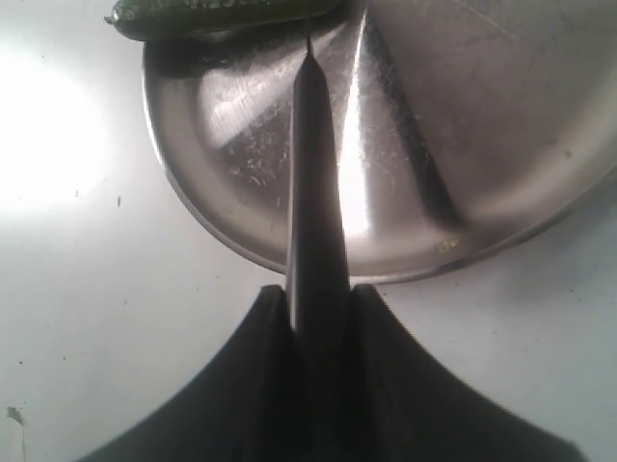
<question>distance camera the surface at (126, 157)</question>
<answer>28.4 cm</answer>
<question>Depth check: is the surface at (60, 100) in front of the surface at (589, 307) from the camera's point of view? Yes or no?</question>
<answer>no</answer>
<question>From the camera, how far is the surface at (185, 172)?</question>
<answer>24.5 cm</answer>
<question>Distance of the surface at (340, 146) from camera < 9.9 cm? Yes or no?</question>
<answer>no</answer>
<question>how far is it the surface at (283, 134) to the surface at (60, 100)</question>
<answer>19.1 cm</answer>
